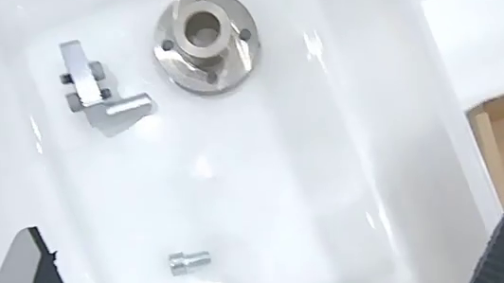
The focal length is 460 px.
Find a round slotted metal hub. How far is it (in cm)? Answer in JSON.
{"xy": [208, 45], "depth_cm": 23.8}
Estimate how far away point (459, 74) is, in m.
0.259
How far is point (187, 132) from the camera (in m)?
0.253
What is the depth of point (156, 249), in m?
0.252
